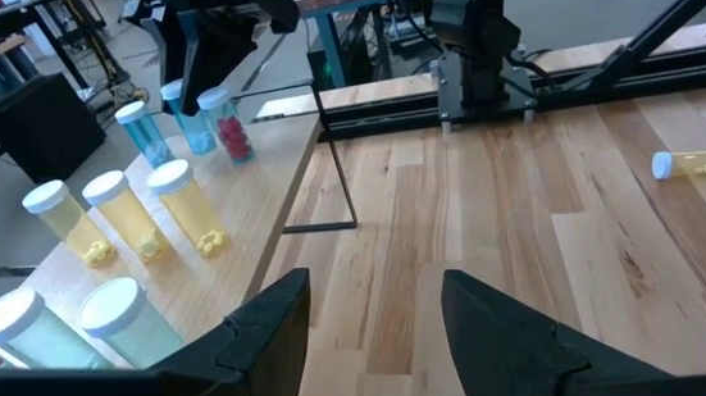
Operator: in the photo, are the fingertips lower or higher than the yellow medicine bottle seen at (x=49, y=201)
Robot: lower
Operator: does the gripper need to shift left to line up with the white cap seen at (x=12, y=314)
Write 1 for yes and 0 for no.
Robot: 1
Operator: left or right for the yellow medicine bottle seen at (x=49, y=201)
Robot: left
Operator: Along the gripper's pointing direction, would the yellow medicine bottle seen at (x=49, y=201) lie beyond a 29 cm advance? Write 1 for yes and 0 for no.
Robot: 0
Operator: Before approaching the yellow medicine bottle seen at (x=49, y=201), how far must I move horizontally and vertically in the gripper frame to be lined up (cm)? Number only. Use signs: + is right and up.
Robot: -20.3, -2.6
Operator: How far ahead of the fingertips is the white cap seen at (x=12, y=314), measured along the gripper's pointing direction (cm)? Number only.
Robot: 5.8
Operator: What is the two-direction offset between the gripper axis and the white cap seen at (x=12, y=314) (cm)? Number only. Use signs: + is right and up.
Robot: -15.7, -4.6
